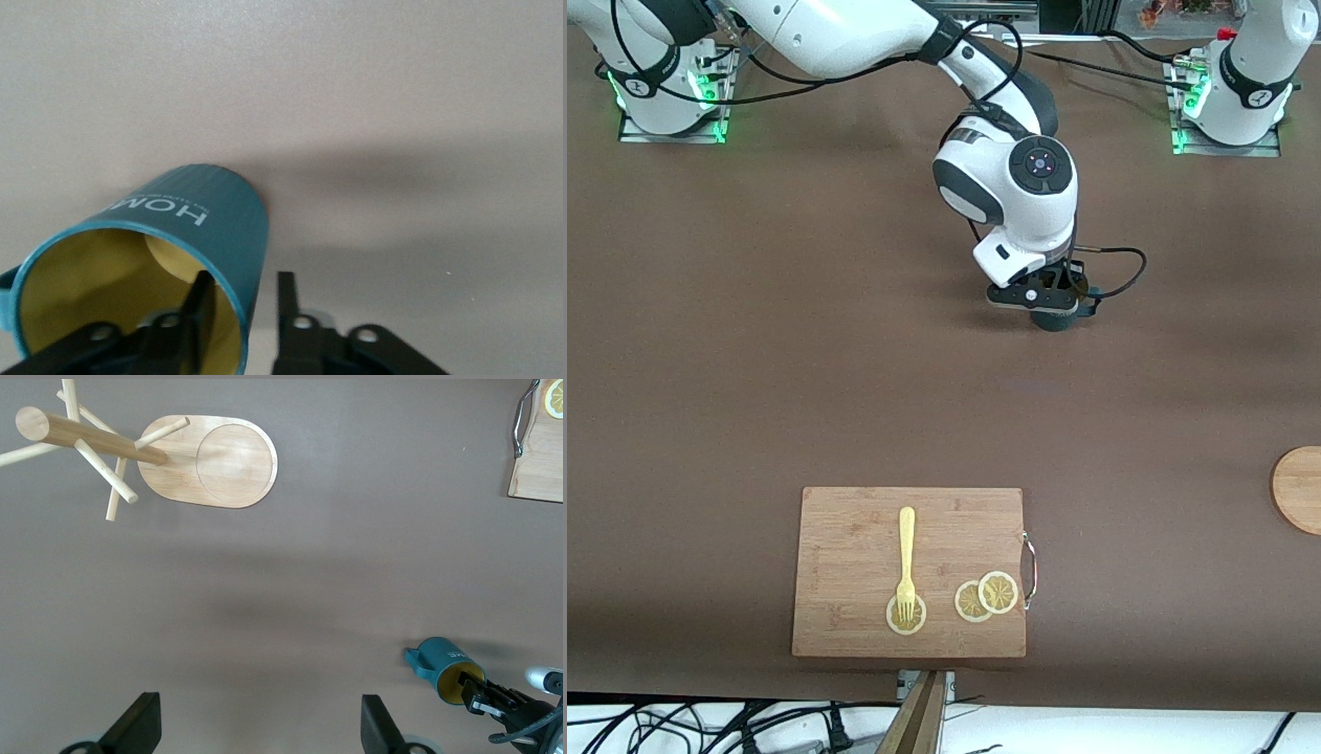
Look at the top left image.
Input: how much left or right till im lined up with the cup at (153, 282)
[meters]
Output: left by 0.054 m
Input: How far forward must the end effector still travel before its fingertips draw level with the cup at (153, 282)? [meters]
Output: about 0.041 m
